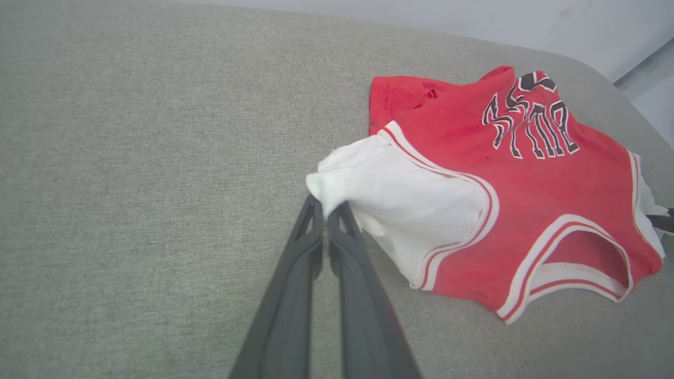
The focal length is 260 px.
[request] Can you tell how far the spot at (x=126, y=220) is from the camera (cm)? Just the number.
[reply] 16.4
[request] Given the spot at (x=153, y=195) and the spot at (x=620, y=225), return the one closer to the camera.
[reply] spot at (x=153, y=195)
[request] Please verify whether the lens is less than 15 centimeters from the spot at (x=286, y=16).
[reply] No
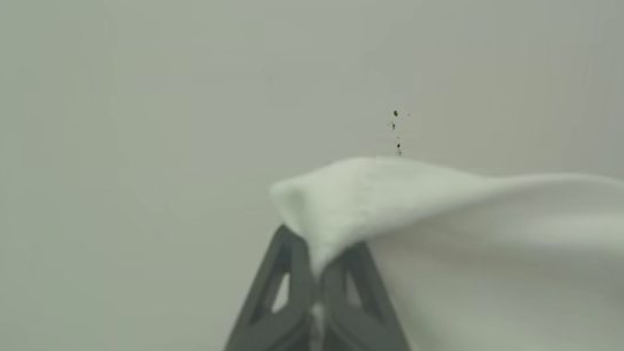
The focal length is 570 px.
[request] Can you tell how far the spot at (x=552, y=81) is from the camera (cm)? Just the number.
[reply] 40.0
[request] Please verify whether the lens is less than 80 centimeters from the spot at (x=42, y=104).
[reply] Yes
